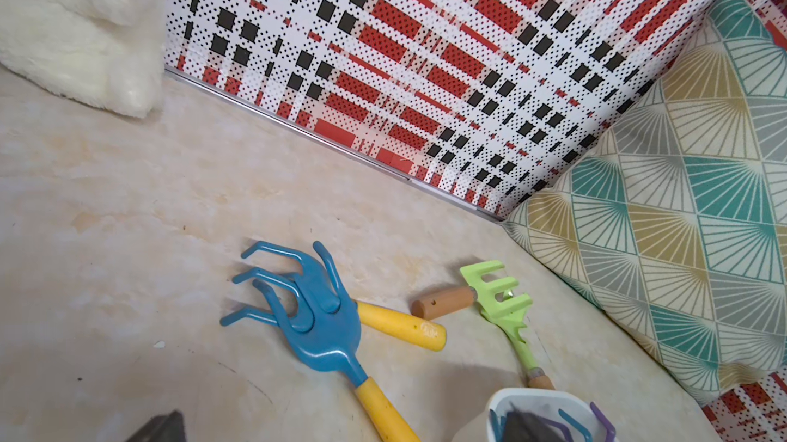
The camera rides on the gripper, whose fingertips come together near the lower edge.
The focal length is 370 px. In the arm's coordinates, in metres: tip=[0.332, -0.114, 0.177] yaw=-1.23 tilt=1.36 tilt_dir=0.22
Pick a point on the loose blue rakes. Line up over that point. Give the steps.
Loose blue rakes: at (323, 326)
Where the gripper would land: below the picture
Error right in the picture ≈ 0.060 m
Error up in the picture ≈ 0.137 m
Picture right, in the arm's axes = (cos(yaw), sin(yaw)) = (cos(-1.23), sin(-1.23)) = (0.334, -0.942)
Picture up, in the arm's axes = (-sin(yaw), cos(yaw)) = (0.942, 0.334)
Move = error right · picture right + error up · picture up = 0.060 · (0.334, -0.942) + 0.137 · (0.942, 0.334) = (0.149, -0.011) m
Goal = tip + move = (0.332, -0.114) + (0.149, -0.011) = (0.481, -0.125) m
Length of the move = √(0.149² + (-0.011)²) = 0.149 m
Already lined up (within 0.02 m)? 0.149 ≥ 0.02, so no
